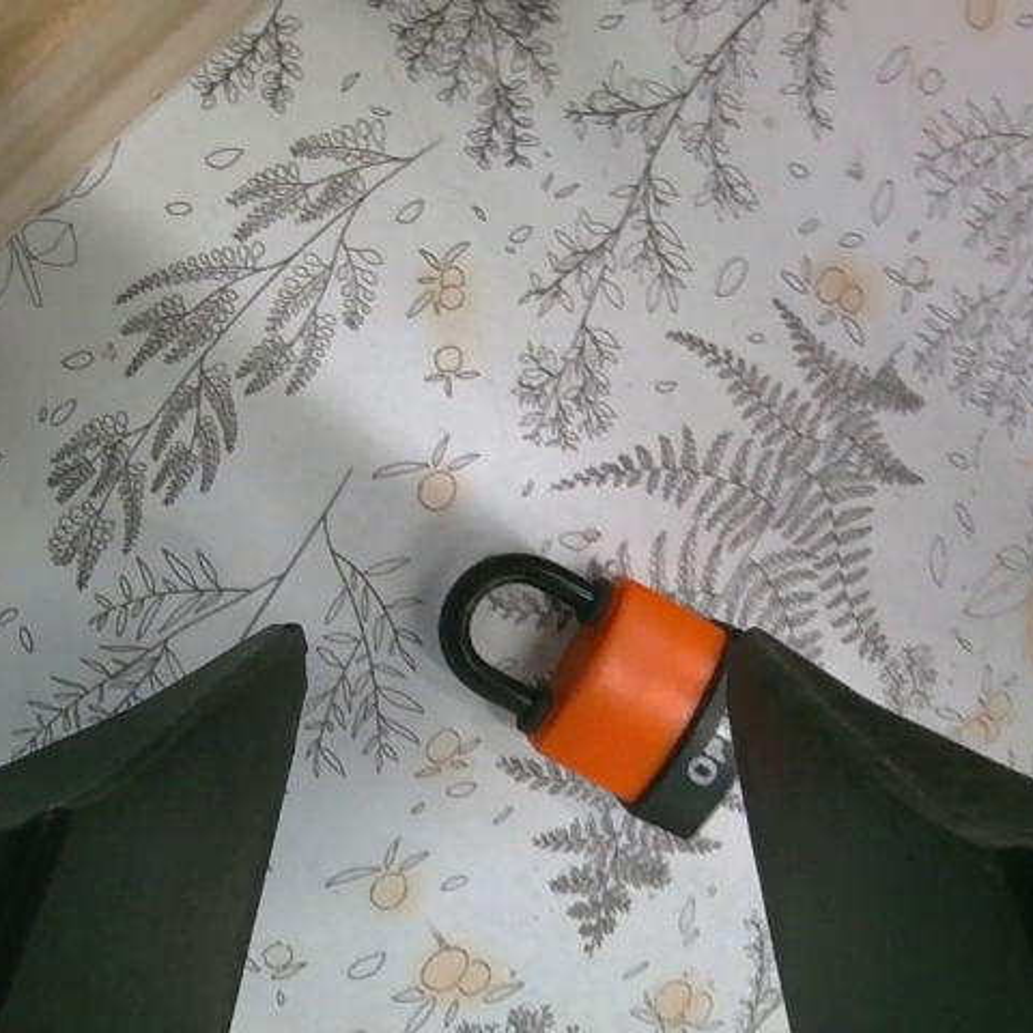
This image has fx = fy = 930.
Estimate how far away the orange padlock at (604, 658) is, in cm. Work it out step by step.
Real size ≈ 4.2 cm
Edges: (553, 763), (641, 586)
Size in pixels = √((641 - 553)² + (763 - 586)²) = 198 px
Distance from the camera = focal length × real size / size in pixels = 930 × 4.2 / 198 = 19.7 cm
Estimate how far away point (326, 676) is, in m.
0.193
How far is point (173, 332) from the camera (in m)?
0.177
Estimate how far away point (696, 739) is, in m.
0.196
